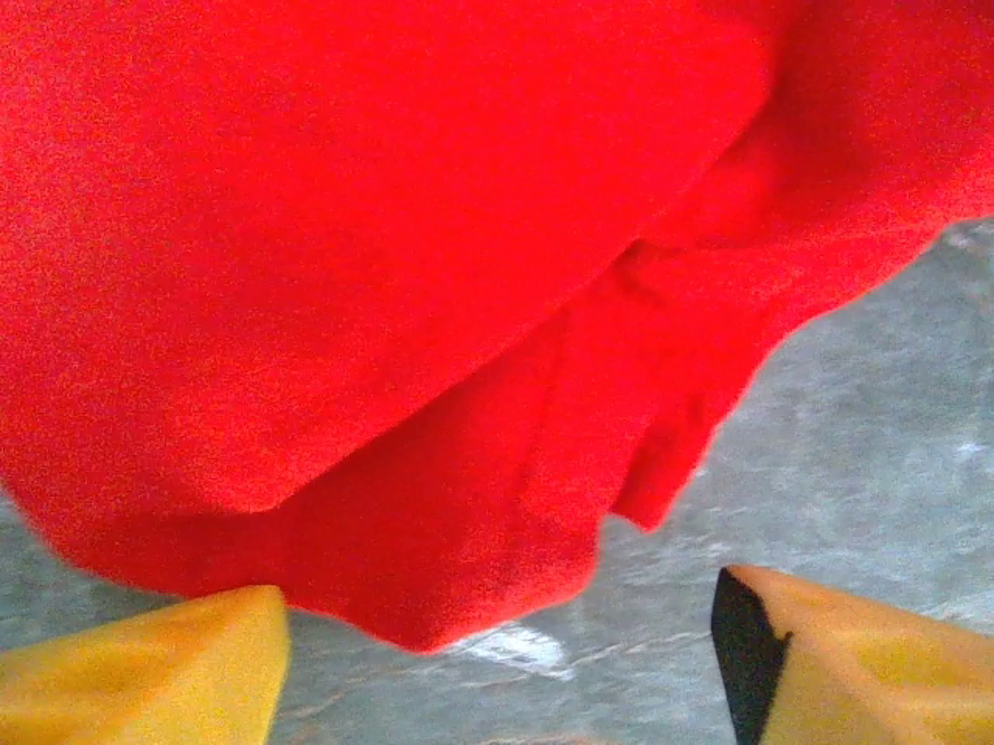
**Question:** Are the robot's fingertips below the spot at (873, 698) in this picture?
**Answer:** No.

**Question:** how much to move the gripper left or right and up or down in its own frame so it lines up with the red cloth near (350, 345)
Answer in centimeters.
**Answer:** It's 2.1 cm left and 3.8 cm up.

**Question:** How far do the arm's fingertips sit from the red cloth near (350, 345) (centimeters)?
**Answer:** It measures 4.5 cm.

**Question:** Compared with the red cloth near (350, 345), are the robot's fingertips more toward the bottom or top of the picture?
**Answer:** The robot's fingertips are nearer the bottom of the picture than the red cloth near (350, 345).

